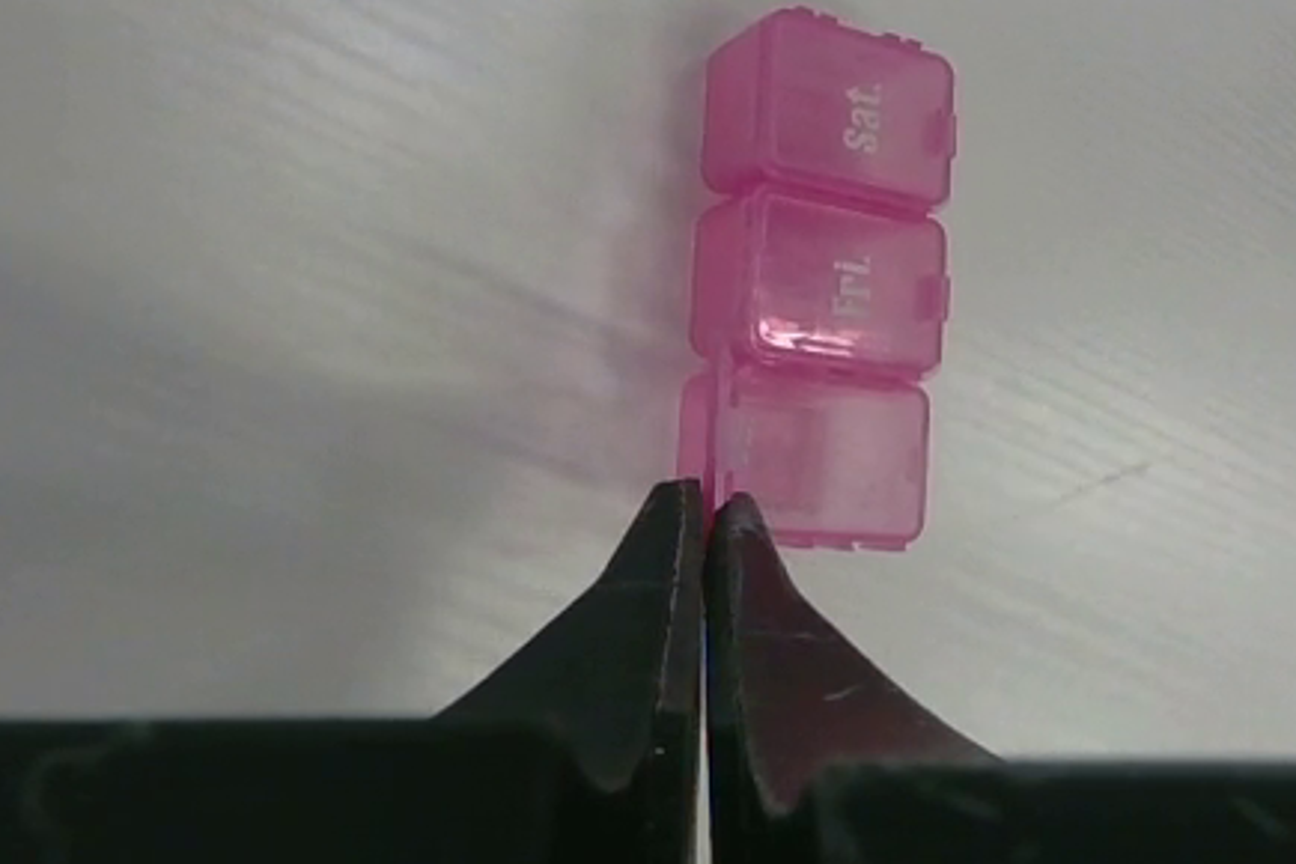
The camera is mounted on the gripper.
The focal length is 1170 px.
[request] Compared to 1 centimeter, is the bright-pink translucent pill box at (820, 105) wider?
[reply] Yes.
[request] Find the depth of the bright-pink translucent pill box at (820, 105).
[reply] Approximately 18.7 centimeters.
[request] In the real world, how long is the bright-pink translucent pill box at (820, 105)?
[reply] It measures roughly 4.4 centimeters.
